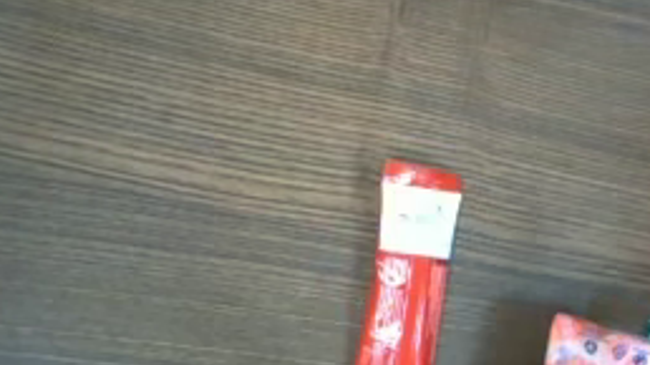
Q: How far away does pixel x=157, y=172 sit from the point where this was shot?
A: The camera sees pixel x=157, y=172 at a depth of 28.7cm.
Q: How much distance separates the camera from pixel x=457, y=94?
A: Along the camera's viewing axis, pixel x=457, y=94 is 31.6cm out.
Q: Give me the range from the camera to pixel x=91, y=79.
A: In camera coordinates, pixel x=91, y=79 has a depth of 28.1cm.
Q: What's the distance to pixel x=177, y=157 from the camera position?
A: From the viewpoint of this photo, pixel x=177, y=157 is 28.9cm away.
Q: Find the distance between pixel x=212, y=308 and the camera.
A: Looking through the camera, pixel x=212, y=308 is about 29.1cm away.
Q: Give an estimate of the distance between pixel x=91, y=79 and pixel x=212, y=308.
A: A string stretched from pixel x=91, y=79 to pixel x=212, y=308 would measure 9.1cm.
